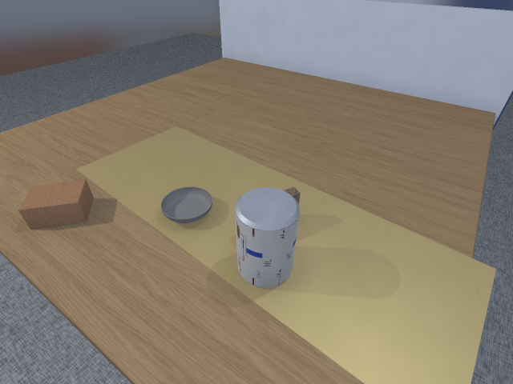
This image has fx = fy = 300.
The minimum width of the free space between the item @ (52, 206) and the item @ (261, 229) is 254 millimeters.
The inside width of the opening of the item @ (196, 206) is 79 millimeters.
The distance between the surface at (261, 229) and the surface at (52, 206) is 332 millimeters.
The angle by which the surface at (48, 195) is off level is 0 deg.
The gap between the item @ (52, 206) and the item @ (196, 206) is 117 millimeters.
